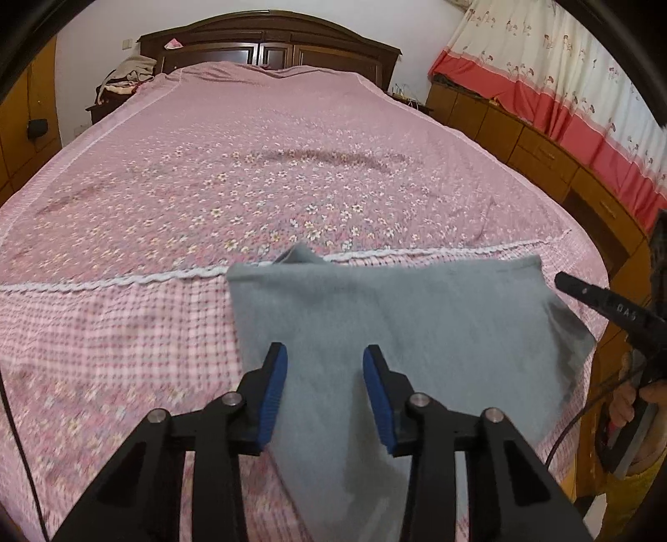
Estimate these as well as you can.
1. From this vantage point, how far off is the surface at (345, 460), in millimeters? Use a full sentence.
The surface at (345, 460) is at a depth of 101 mm.
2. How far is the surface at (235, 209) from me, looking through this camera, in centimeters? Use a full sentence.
In this image, the depth of the surface at (235, 209) is roughly 21.6 cm.
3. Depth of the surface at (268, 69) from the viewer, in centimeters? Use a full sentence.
The surface at (268, 69) is at a depth of 129.4 cm.
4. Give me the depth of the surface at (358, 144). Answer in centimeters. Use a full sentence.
Looking through the camera, the surface at (358, 144) is about 37.2 cm away.
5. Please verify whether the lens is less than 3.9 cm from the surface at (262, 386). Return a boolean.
False
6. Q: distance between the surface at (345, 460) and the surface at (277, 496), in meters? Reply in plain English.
Straight-line distance, the surface at (345, 460) to the surface at (277, 496): 0.041 m.
